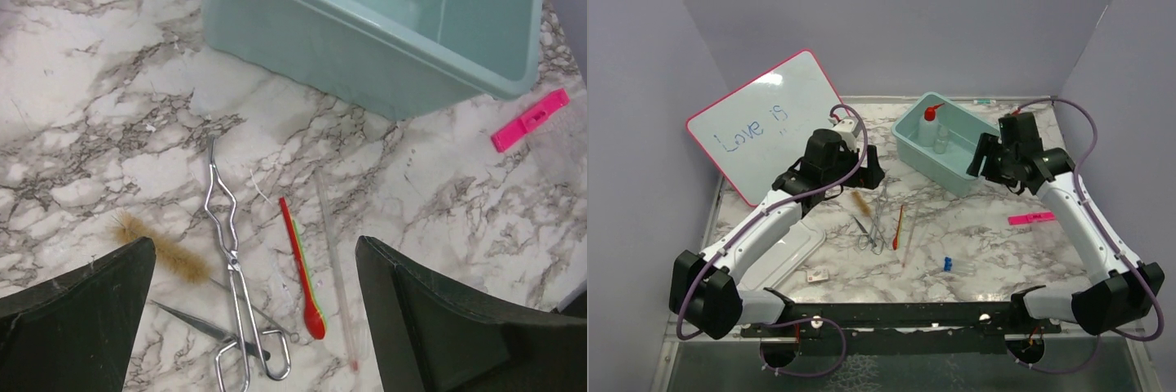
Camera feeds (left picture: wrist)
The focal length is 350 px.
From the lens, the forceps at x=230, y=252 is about 33.1 cm away.
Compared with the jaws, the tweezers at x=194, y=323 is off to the left.
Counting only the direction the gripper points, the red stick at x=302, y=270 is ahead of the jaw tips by 9.2 cm.
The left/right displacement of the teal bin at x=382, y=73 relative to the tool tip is 10.2 cm to the right.
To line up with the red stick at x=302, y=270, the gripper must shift right.
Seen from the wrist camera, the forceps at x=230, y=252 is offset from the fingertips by 3.3 cm to the left.
